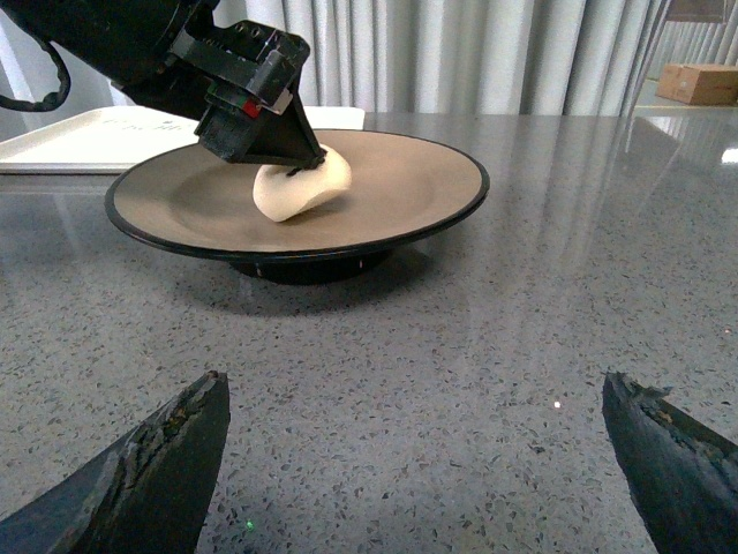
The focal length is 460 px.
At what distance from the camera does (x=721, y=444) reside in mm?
74

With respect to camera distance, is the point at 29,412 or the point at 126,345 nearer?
the point at 29,412

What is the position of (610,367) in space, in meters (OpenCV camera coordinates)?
(0.107, 0.038, 0.202)

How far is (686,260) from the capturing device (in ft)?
0.947

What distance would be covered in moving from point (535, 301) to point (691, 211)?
208 mm

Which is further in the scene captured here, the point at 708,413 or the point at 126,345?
the point at 126,345

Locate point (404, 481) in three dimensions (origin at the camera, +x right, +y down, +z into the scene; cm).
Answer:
(1.2, 6.7, 15.4)

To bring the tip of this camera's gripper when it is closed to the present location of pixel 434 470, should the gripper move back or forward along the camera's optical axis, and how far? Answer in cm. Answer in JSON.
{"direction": "forward", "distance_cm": 5.7}

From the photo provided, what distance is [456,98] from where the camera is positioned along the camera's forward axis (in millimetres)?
700

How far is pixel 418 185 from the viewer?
1.034 ft

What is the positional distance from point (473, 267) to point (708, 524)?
0.217m

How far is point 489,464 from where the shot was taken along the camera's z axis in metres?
0.159

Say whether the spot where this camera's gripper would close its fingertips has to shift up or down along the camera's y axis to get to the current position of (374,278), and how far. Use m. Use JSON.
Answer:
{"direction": "up", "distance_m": 0.025}

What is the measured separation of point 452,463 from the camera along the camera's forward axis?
0.160 metres

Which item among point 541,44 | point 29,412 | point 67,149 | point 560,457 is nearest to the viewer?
point 560,457

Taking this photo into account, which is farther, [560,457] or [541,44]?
[541,44]

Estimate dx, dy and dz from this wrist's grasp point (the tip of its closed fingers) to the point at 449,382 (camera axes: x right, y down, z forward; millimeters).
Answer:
(26, 20, 94)

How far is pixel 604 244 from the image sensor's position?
312 millimetres

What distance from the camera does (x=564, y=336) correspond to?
0.222 metres

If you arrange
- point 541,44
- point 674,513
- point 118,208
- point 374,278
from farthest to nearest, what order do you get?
point 541,44, point 374,278, point 118,208, point 674,513

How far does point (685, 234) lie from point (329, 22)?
52.9 cm

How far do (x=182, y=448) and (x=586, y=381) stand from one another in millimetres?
171

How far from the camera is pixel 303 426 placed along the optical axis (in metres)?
0.175

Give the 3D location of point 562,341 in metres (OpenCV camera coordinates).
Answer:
(0.092, 0.028, 0.219)

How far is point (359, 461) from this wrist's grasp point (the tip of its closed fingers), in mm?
74

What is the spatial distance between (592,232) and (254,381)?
258mm

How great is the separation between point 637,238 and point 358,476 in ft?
0.881
